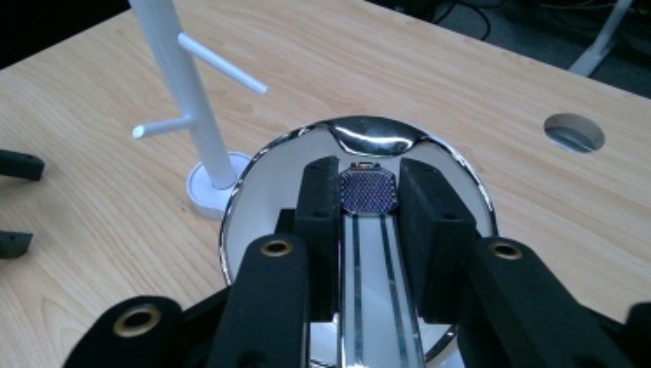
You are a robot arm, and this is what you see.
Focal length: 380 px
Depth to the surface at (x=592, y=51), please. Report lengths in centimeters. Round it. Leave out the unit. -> 137
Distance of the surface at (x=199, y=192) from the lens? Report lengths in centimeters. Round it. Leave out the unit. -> 30
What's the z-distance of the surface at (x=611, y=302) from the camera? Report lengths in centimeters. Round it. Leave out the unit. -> 24
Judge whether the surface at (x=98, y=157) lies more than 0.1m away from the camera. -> yes
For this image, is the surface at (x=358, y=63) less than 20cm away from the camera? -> no
